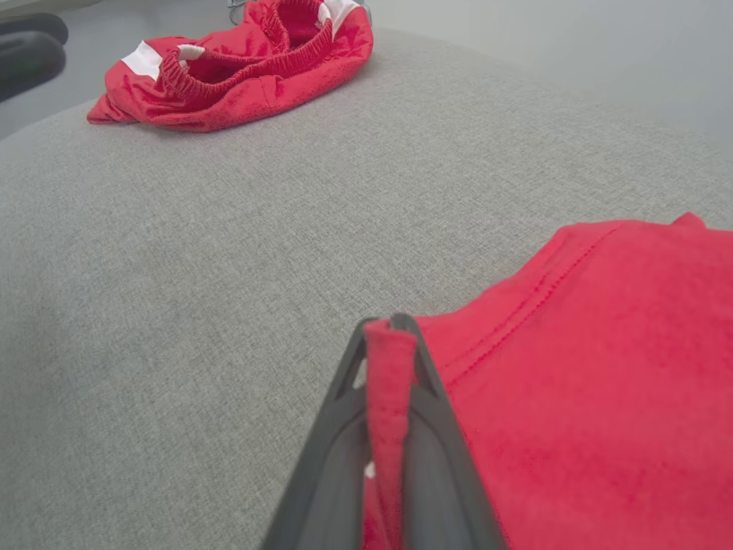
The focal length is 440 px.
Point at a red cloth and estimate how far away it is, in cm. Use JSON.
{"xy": [219, 81], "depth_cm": 32.8}
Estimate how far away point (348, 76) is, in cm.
36.2
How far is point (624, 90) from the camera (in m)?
0.632
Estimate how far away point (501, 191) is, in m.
0.240
